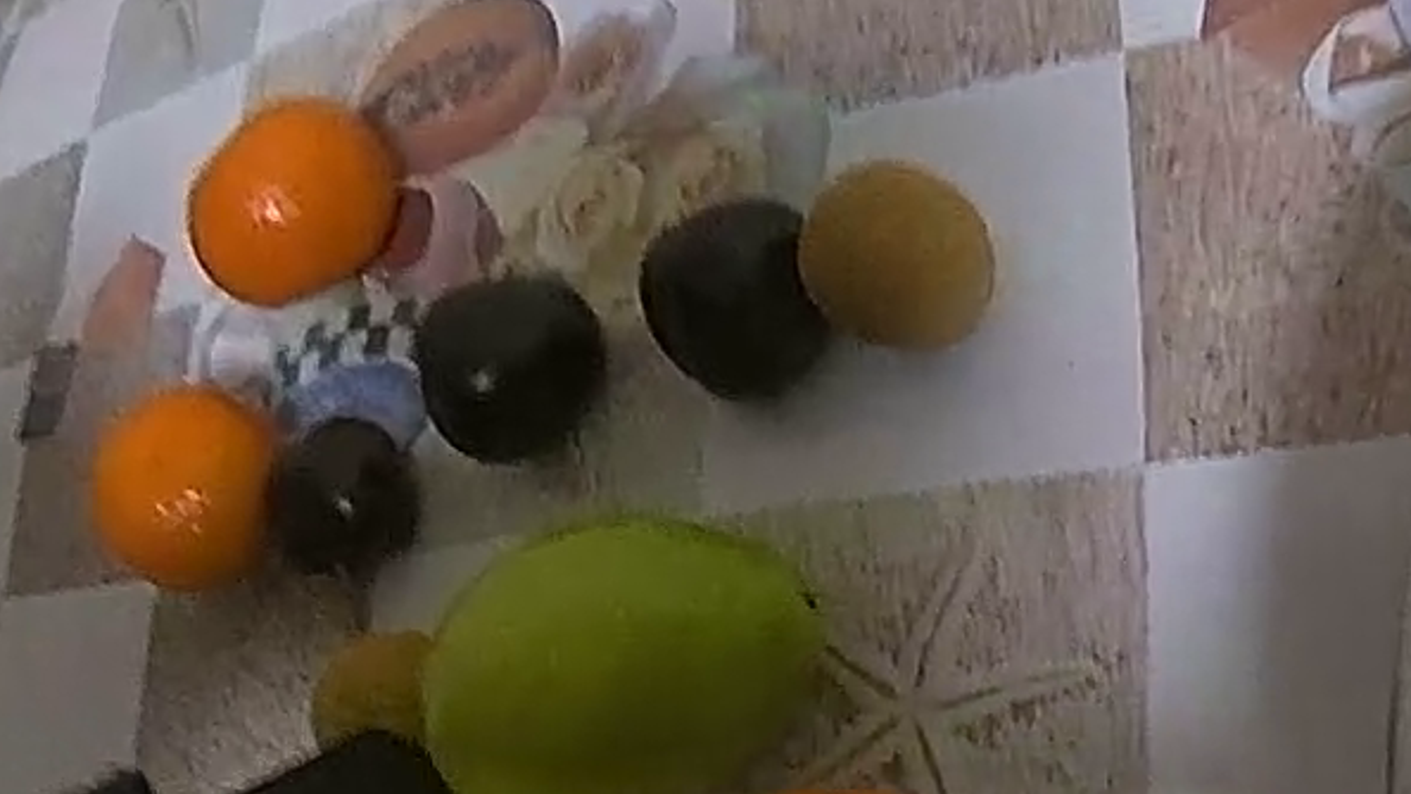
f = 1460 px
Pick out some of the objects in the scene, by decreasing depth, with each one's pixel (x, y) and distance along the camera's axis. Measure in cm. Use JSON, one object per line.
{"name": "black round fruit", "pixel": [340, 493], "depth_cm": 22.9}
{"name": "black round fruit", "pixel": [509, 367], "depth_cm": 21.2}
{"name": "black round fruit", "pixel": [723, 295], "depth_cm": 19.4}
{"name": "brown round fruit", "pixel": [891, 255], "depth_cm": 18.0}

